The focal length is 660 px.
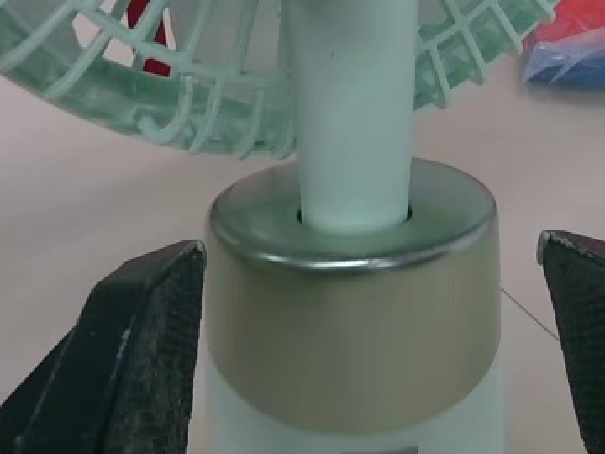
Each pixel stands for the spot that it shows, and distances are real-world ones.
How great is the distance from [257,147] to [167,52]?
0.03 m

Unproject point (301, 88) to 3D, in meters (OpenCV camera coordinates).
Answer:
(0.000, -0.021, 0.098)

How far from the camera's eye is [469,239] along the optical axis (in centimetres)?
11.0

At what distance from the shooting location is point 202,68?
0.10 metres

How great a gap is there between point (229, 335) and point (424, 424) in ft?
0.13

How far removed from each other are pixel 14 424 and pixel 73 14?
0.187 feet

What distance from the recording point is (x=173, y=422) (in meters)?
0.08

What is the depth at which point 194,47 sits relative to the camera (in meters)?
0.10

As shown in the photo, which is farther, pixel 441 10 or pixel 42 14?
pixel 441 10

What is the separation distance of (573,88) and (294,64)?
0.996 ft

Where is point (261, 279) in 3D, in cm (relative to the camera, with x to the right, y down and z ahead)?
(-0.7, 0.9, 11.1)

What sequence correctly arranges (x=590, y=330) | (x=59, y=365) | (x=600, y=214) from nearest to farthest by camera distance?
(x=59, y=365)
(x=590, y=330)
(x=600, y=214)

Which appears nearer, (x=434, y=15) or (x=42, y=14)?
(x=42, y=14)

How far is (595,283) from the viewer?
0.276ft

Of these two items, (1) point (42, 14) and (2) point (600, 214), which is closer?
(1) point (42, 14)

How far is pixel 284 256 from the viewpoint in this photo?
10.8 centimetres

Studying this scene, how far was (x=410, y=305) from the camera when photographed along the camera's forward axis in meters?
0.11

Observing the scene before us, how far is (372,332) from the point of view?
110mm

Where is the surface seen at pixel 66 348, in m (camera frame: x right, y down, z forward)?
(-0.024, 0.012, 0.068)

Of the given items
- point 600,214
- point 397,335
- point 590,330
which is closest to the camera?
point 590,330

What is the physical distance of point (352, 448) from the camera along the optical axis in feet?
0.40
